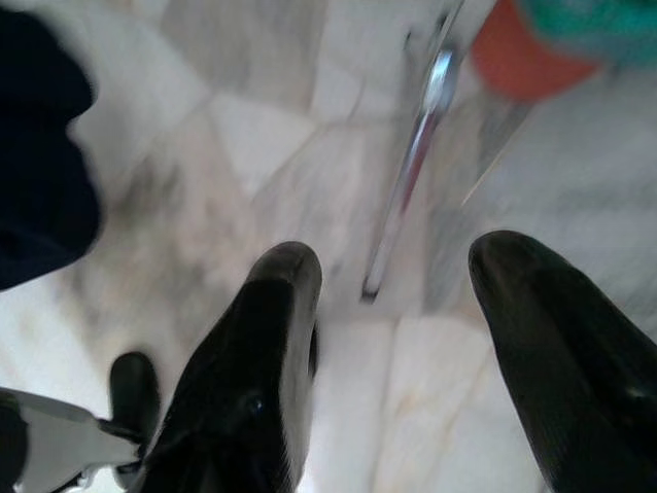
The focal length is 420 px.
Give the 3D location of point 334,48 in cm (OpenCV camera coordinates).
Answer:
(0.9, -29.4, 60.8)

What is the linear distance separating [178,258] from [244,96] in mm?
264

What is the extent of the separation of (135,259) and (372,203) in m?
0.367

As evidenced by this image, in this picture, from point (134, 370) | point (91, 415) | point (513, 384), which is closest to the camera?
point (513, 384)

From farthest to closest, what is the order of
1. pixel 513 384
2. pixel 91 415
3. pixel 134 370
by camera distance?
pixel 134 370 > pixel 91 415 > pixel 513 384

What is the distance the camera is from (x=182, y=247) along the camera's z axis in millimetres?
622

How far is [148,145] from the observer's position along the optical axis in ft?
2.048

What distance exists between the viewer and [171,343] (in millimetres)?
625

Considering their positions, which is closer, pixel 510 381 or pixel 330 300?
pixel 510 381

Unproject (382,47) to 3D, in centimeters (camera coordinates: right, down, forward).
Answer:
(8.0, -29.3, 60.2)

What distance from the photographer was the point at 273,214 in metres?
0.614

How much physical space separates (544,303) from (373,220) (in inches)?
21.13

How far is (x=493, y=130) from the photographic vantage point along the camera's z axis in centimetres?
59.7

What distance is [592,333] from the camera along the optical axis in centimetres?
6.2

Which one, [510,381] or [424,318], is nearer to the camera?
[510,381]

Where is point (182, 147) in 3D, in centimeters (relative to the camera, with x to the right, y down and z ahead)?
(-22.0, -15.0, 62.2)

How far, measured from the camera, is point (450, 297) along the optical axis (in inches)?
23.76

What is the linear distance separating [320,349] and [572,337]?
0.569 m

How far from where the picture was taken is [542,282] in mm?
73

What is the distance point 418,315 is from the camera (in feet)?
1.989

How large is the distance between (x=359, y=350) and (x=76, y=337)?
1.421ft

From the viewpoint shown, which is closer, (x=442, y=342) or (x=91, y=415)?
(x=91, y=415)

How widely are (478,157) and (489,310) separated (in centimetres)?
55.6
